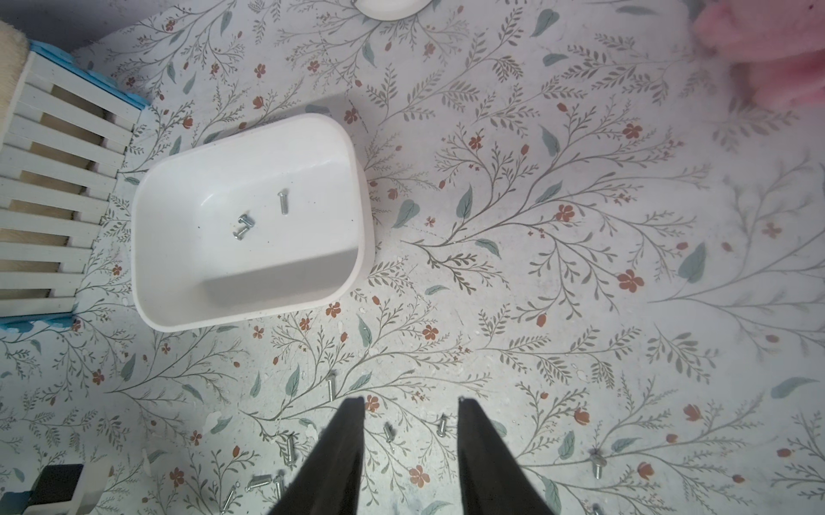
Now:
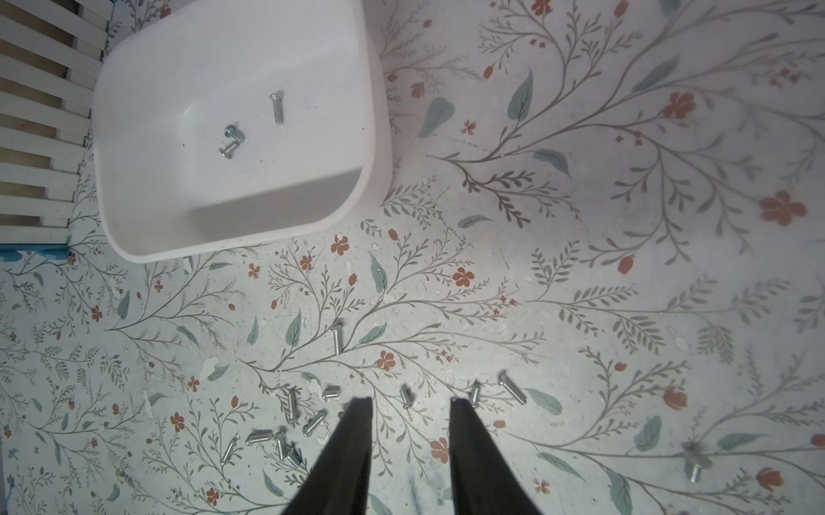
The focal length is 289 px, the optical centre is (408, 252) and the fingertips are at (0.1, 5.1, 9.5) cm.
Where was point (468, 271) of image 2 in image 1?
[433, 327]
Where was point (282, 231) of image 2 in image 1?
[295, 307]
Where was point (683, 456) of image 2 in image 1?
[590, 460]
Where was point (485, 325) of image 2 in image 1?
[448, 369]
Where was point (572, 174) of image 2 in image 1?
[501, 256]
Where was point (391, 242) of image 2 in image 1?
[374, 306]
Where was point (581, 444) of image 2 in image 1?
[522, 459]
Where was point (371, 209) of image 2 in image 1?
[360, 283]
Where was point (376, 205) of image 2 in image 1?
[363, 278]
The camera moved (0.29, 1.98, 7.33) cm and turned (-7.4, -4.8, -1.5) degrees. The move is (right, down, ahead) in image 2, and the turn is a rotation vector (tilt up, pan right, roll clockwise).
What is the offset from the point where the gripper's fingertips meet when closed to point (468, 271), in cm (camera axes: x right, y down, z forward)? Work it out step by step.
Same point in image 1: (433, 327)
Lens distortion: small, but non-square pixels can throw off triangulation
Estimated depth ≈ 21.2 cm
Right of the camera = (x − centre x) × depth / focal length = (468 − 408) × 21.2 / 289 = 4.4 cm
Down from the camera = (y − centre y) × depth / focal length = (271 − 252) × 21.2 / 289 = 1.4 cm
From the fingertips = (right, down, depth) − fingertips = (4.4, 1.4, 21.2) − (0.1, 5.1, 9.5) = (4.3, -3.7, 11.7) cm
Would the fingertips close on that exact spot? no
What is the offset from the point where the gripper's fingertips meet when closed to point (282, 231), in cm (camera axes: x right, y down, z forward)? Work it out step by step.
Same point in image 1: (295, 307)
Lens distortion: small
With the camera's turn undone = (295, 307) rotated by (7.4, 4.8, 1.5) degrees = (323, 266)
Disparity in x = 323 − 282 = 41 px
Pixels from centre = 323 − 408 = -85 px
Depth = (focal length × move right − pixels from centre × move ahead) / disparity = (289 × 0.29 − (-85) × 7.33) / 41 = (83.81 − (-623.05)) / 41 = 706.86 / 41 = 17.2 cm
Right of the camera ≈ -7.6 cm
Down from the camera ≈ -1.1 cm
From the fingertips = (right, down, depth) − fingertips = (-7.6, -1.1, 17.2) − (0.1, 5.1, 9.5) = (-7.7, -6.2, 7.7) cm
Would the fingertips close on that exact spot? no
